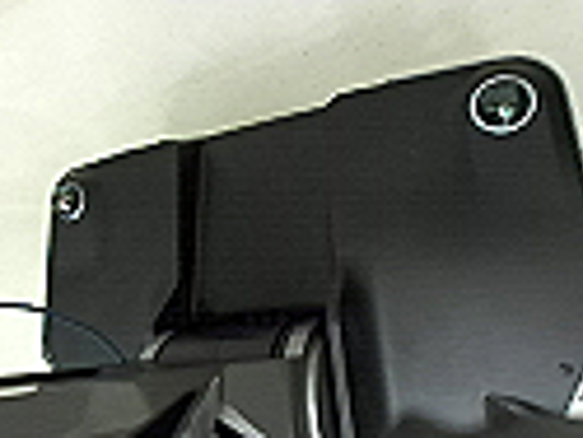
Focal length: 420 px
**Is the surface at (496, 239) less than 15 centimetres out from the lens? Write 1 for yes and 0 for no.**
0

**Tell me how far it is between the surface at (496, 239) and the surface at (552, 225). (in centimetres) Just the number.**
4.6

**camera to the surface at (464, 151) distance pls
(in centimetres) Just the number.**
39.3

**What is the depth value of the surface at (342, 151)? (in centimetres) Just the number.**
43.3

